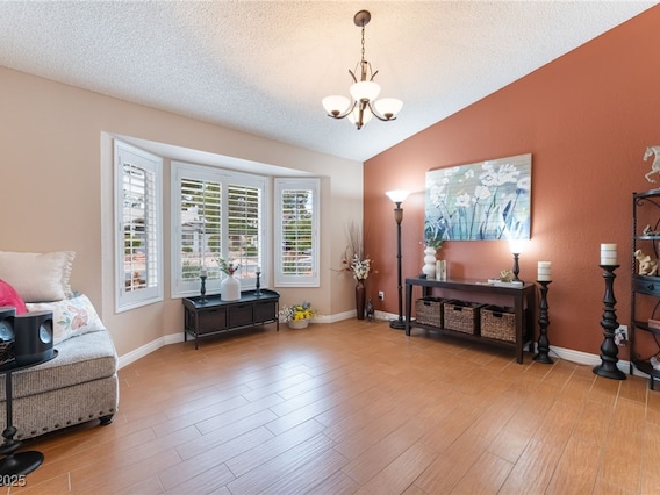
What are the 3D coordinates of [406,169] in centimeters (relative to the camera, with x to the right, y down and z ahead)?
(115, -118, 465)

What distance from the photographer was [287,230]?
15.7 ft

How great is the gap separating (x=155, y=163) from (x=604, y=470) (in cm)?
467

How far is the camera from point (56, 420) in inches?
77.0

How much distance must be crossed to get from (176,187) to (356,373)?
3065mm

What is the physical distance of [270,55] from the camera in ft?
8.94

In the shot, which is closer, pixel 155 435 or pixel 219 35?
pixel 155 435

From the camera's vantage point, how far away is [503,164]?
3.66m

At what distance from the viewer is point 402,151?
4.69 m

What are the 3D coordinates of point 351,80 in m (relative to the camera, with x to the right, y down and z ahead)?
(0.22, -1.68, 3.11)

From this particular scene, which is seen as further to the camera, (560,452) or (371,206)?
(371,206)

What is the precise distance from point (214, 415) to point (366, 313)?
312 cm

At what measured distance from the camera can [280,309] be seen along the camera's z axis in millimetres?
4701

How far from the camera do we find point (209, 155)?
12.2 ft

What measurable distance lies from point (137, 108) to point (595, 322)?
202 inches

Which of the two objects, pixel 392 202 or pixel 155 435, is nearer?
pixel 155 435

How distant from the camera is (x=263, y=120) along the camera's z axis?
370 cm

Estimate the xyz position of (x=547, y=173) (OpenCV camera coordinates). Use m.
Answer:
(2.41, -0.81, 3.39)

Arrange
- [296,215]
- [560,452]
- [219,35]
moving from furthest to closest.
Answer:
[296,215]
[219,35]
[560,452]

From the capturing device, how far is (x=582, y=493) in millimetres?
1539

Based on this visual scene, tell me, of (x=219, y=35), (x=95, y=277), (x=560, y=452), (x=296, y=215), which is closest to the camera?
(x=560, y=452)

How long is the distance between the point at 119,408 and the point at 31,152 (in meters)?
2.22

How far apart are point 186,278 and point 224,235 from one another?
0.75 m
